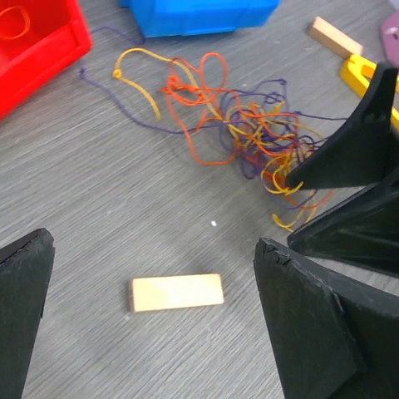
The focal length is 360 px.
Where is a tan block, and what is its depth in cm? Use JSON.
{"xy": [177, 294], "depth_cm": 28.0}
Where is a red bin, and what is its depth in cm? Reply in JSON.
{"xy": [63, 43], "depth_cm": 29.6}
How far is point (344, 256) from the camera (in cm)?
23.4
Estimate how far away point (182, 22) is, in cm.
34.9
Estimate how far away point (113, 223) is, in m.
0.30
